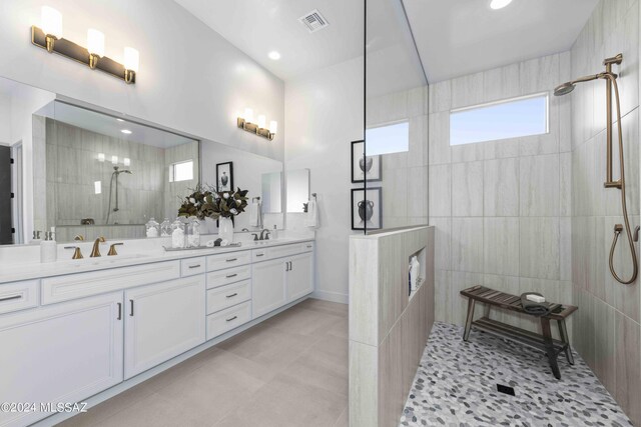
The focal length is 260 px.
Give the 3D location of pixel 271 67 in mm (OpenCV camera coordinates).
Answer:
(-669, -2014, 3588)

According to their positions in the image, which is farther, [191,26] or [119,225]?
[191,26]

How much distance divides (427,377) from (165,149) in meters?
2.96

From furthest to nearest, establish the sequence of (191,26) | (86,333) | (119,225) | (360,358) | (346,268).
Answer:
(346,268) → (191,26) → (119,225) → (86,333) → (360,358)

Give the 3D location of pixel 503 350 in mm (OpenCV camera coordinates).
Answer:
(1572, 1180, 2240)

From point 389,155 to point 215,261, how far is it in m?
1.70

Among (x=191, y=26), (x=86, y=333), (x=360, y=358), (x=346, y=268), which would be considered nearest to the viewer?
(x=360, y=358)

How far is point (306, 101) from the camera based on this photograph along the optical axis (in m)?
3.78

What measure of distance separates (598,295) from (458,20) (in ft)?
7.38

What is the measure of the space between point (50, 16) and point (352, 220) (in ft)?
10.1

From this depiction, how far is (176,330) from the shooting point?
1.96 metres

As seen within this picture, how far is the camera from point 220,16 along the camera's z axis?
2.68m

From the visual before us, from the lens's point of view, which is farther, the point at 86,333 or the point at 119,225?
the point at 119,225

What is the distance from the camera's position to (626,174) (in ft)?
4.86

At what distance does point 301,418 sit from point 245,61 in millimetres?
3681

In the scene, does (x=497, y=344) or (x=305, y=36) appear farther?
(x=305, y=36)

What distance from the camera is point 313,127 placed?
372cm

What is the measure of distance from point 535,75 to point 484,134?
63 centimetres

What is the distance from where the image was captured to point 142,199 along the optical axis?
2338mm

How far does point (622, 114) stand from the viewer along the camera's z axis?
5.01 feet

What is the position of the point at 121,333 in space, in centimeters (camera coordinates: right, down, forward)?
(-126, 76, 165)

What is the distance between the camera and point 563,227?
232cm

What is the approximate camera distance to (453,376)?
75.0 inches
